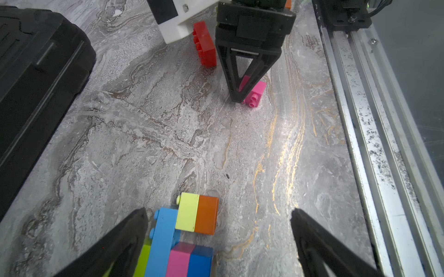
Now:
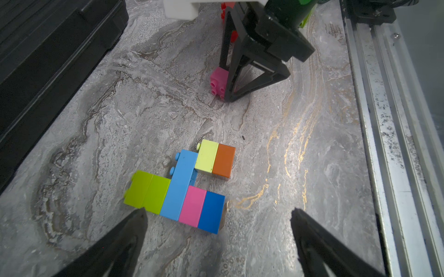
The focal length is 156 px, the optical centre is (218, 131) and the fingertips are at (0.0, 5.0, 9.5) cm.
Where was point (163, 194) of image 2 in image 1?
[144, 266]
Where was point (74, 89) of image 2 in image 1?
[42, 145]
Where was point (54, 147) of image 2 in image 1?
[26, 215]
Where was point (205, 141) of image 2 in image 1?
[185, 194]
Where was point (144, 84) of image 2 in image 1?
[119, 128]
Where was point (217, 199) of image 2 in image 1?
[203, 260]
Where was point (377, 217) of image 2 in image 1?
[373, 248]
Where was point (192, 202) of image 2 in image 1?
[176, 269]
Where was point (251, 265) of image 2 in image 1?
out of view
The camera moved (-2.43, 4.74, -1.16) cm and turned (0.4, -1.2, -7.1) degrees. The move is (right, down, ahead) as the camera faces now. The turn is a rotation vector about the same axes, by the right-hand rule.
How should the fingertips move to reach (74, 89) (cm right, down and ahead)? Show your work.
In image 1: (42, 145)
Lens distortion: small, but non-square pixels can throw off triangulation
Depth by eye ≈ 22.5 cm
Right of the camera ≈ -21.0 cm
Down from the camera ≈ -5.6 cm
Offset = (right, down, depth) − fingertips = (-21.0, -5.6, 22.5) − (0.0, 5.0, 9.5) = (-21.0, -10.6, 13.0) cm
Would closing now pinch that exact spot? no
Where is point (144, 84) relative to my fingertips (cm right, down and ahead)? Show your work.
In image 1: (119, 128)
Lens distortion: small, but non-square pixels can throw off triangulation
Depth by eye ≈ 23.6 cm
Right of the camera ≈ -11.2 cm
Down from the camera ≈ -6.6 cm
Offset = (right, down, depth) − fingertips = (-11.2, -6.6, 23.6) − (0.0, 5.0, 9.5) = (-11.2, -11.6, 14.1) cm
Would closing now pinch that exact spot? no
